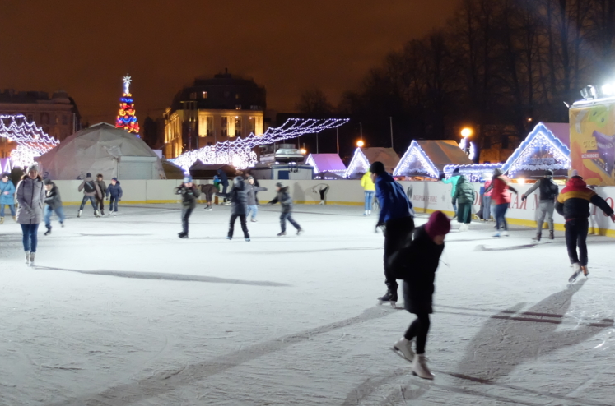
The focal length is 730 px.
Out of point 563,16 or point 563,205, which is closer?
point 563,205

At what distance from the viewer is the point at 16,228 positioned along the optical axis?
18.0 m

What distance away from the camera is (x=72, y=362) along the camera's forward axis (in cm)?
525

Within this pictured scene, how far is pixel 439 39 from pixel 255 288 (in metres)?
45.7

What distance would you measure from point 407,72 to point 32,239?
156ft

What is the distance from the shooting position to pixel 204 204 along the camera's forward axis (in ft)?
108

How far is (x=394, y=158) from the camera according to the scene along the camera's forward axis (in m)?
40.8

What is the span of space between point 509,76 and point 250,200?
24723 millimetres

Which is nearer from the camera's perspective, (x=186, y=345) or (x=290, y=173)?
(x=186, y=345)

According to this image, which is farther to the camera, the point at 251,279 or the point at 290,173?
the point at 290,173

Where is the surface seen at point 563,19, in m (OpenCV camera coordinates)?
(11.86, -8.55, 33.87)

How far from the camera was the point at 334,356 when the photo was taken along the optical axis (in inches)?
216

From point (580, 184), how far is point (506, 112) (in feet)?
97.6

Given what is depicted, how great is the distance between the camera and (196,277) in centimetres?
965

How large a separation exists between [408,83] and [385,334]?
51.2 metres

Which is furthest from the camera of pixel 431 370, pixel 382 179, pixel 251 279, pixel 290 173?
pixel 290 173

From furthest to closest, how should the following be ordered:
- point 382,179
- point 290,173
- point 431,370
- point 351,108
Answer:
point 351,108 > point 290,173 > point 382,179 > point 431,370

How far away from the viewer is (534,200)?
62.7 ft

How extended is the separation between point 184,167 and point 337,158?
38.6ft

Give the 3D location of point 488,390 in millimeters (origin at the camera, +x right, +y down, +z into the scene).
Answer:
(1134, 1179, 4661)

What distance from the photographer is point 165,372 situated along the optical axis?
498 centimetres

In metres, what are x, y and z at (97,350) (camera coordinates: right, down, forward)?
(-1.63, 1.14, 5.60)

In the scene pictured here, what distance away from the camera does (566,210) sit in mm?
9582
